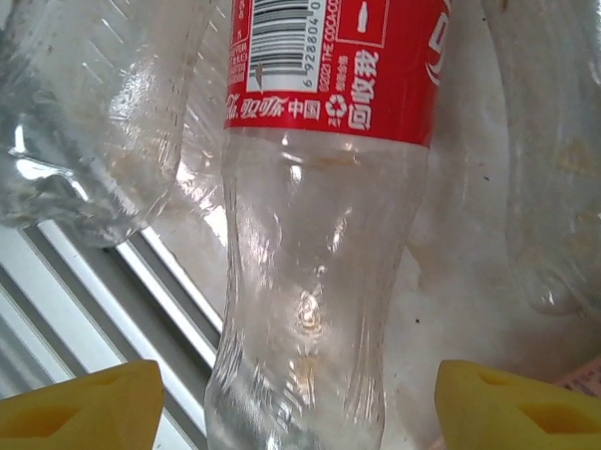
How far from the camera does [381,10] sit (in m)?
0.09

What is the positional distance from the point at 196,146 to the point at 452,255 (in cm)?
11.0

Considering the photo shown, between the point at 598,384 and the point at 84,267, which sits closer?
the point at 598,384

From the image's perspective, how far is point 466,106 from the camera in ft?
0.46

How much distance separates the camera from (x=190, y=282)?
0.17 meters

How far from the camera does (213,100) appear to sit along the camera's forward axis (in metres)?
0.16

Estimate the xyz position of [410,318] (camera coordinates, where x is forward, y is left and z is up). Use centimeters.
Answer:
(15.7, -4.4, -3.7)

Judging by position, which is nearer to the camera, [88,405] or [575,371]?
[88,405]

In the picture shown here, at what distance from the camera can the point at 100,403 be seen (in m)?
0.07

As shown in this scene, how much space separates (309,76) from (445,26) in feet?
0.13

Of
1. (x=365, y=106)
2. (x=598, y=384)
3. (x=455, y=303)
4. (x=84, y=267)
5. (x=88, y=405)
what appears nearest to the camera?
(x=88, y=405)

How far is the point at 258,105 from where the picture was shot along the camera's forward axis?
0.310 feet

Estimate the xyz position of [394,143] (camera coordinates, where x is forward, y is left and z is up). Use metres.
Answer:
(0.094, -0.022, 0.019)

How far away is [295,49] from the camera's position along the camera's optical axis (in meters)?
0.09

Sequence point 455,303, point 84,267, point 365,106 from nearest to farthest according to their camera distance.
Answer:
1. point 365,106
2. point 455,303
3. point 84,267

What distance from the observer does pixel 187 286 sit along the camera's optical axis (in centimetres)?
17.1

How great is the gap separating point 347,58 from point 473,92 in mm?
75

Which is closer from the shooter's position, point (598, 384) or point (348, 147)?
point (348, 147)

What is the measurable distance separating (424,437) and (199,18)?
0.636ft

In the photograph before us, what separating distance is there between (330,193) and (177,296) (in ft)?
0.34

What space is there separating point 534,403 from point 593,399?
1.1cm

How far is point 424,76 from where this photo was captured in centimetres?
9.5

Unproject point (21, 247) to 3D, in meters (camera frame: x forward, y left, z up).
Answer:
(0.183, 0.132, -0.011)
